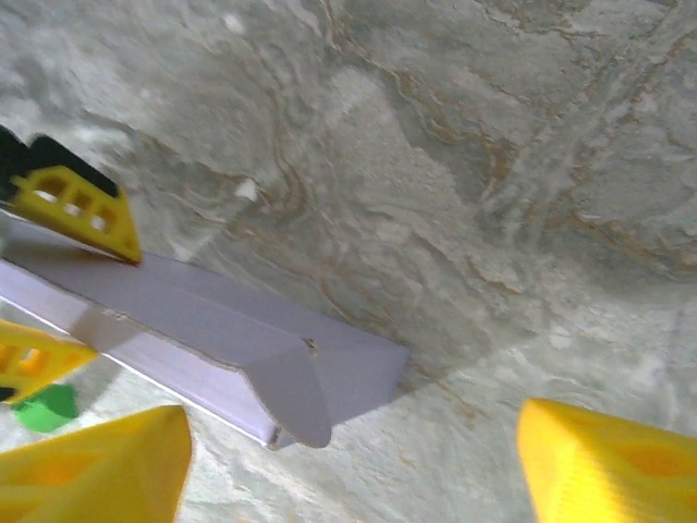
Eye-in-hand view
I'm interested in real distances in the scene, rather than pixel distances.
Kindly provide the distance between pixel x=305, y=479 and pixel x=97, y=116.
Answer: Roughly 41.7 cm in a straight line.
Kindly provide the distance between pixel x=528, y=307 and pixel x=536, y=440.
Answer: Roughly 19.0 cm in a straight line.
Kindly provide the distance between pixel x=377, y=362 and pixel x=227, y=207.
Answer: Roughly 20.2 cm in a straight line.
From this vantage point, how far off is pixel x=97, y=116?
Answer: Its depth is about 44.7 cm.
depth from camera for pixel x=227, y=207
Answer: Pixel x=227, y=207 sits about 35.9 cm away.
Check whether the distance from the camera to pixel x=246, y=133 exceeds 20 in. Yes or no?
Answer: No
